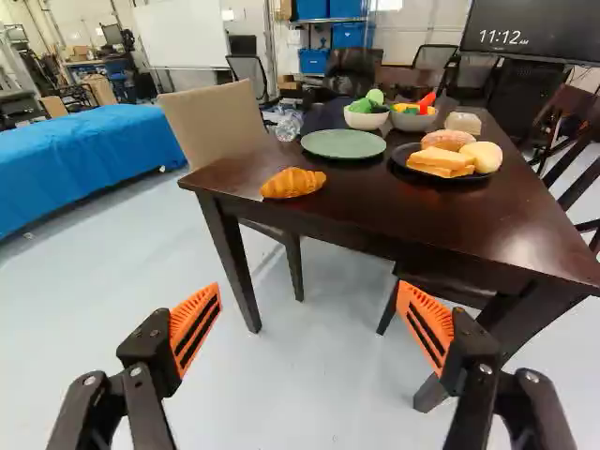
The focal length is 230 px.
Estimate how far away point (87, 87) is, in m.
4.47
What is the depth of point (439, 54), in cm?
261.7
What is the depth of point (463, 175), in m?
0.50
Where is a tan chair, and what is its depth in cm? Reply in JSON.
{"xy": [211, 123], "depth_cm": 94.0}
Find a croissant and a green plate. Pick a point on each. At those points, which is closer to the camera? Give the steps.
Croissant: at (293, 183), depth: about 43.9 cm
Green plate: at (343, 142), depth: about 70.6 cm
Comparison: 43.9 < 70.6
Closer to the camera: croissant
